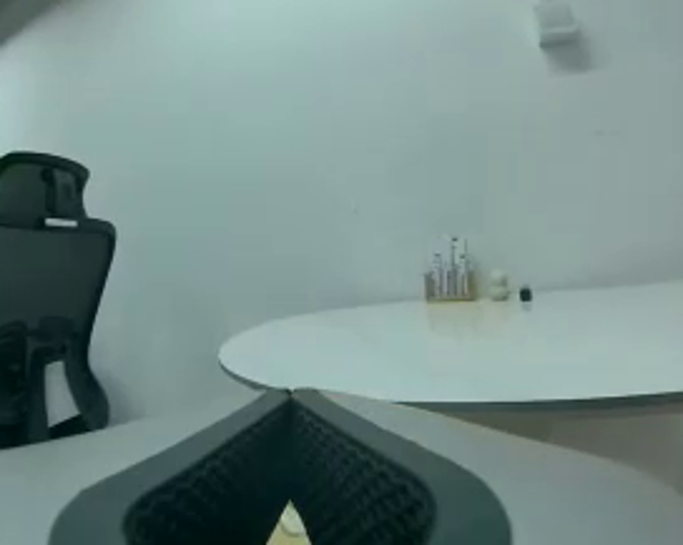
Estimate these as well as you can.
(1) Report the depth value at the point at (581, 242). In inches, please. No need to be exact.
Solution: Depth: 28 inches.
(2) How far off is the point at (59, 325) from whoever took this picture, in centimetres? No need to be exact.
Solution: The depth is 85 centimetres.
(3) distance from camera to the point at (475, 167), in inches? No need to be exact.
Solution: Close to 31 inches.
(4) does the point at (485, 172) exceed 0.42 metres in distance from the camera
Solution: yes
